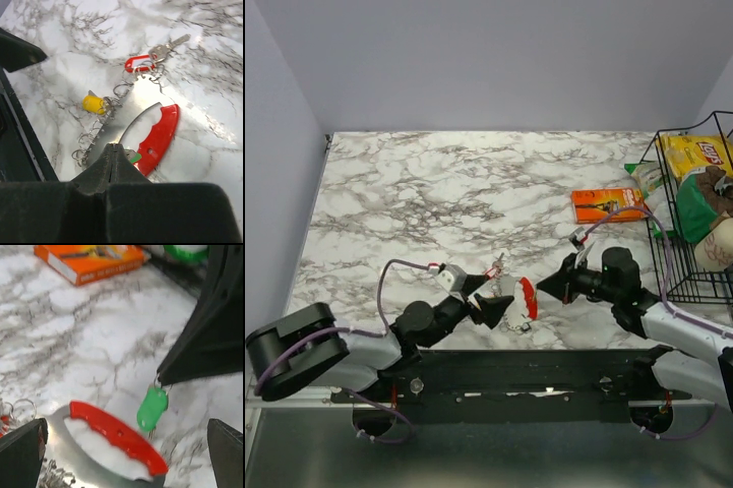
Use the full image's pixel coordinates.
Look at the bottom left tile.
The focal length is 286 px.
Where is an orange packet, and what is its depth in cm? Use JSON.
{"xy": [89, 257], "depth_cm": 46.5}
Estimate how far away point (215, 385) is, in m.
0.398
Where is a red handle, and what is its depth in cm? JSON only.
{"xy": [118, 435], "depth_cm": 28.1}
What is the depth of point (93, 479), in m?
0.248
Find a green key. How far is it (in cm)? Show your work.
Location: (152, 409)
Endpoints: (141, 404), (161, 414)
Span in the image = sqrt((161 - 141)^2 + (414 - 404)^2) = 22 px
True span ≈ 2.0 cm
Distance = focal length * true span / span in the image = 286 * 2.0 / 22 = 26.0 cm
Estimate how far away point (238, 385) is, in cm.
41.9
